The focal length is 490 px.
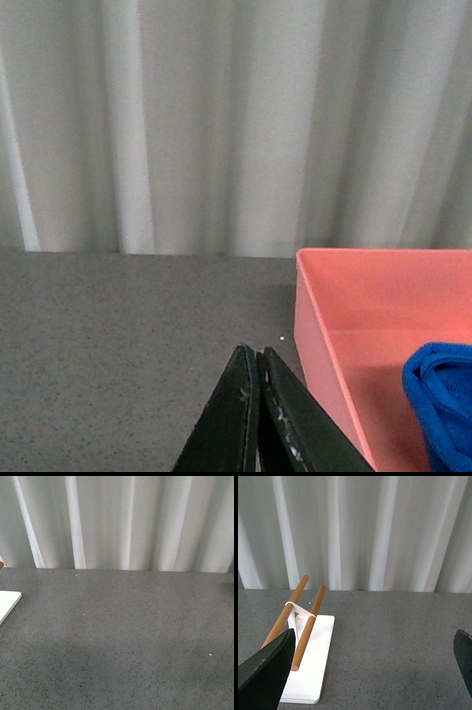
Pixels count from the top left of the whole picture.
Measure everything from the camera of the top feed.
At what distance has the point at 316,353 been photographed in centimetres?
41.2

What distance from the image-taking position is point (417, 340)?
53.6 cm

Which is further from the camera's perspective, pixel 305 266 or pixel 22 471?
pixel 305 266

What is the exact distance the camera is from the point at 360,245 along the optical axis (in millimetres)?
689

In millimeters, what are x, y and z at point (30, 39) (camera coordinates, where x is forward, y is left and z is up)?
(526, 226, 216)

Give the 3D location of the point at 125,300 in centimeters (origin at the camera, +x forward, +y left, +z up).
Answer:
(57.1, 13.2, -7.6)

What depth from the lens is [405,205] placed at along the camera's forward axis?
0.638m

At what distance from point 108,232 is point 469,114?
0.499m

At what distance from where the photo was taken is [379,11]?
0.559 metres

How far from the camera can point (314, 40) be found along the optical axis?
53.1 cm

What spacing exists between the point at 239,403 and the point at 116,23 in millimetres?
533

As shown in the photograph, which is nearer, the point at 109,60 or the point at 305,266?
the point at 305,266

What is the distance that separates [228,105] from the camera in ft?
1.998

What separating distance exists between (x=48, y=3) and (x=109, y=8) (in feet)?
0.221

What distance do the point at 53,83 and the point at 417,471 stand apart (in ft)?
1.775

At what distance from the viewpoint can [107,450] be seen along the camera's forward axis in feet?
1.297

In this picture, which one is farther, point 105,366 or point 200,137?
point 200,137
